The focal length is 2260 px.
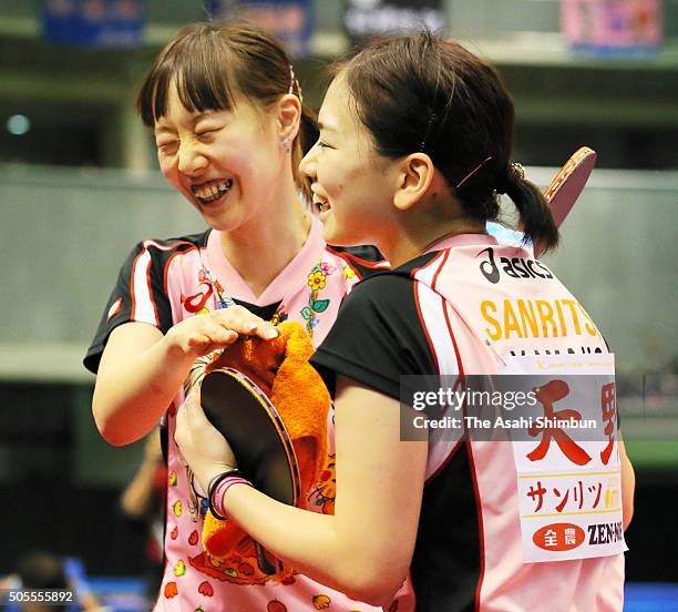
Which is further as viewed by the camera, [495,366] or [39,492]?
[39,492]

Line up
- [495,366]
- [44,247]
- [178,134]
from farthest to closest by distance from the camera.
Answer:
1. [44,247]
2. [178,134]
3. [495,366]

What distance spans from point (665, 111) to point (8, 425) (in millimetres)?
6889

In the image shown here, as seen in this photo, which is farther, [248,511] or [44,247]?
[44,247]

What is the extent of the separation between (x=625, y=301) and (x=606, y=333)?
33 centimetres

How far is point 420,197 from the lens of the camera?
229cm

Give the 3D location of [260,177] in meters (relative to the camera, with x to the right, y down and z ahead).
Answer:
(-0.10, -0.17, 2.93)

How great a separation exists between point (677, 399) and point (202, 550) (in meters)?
9.65

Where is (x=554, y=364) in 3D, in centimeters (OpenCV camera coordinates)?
(21, 6, 220)

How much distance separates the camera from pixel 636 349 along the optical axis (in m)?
13.2

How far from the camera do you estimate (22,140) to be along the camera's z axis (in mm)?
17922

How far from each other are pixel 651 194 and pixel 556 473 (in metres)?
11.3

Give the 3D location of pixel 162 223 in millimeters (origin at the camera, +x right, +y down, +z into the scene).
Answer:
(-1046, -488, 13367)

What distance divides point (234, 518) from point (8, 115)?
51.6 feet

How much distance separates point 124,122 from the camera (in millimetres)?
17531

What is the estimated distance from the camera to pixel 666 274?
43.7 feet

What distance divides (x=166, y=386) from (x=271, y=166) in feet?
1.48

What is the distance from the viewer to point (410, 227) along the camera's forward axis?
235 cm

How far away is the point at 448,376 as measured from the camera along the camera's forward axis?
83.3 inches

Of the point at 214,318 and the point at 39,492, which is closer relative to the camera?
the point at 214,318

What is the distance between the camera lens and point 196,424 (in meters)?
2.42

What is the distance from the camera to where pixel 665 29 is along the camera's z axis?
682 inches

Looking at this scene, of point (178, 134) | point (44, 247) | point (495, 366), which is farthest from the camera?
point (44, 247)
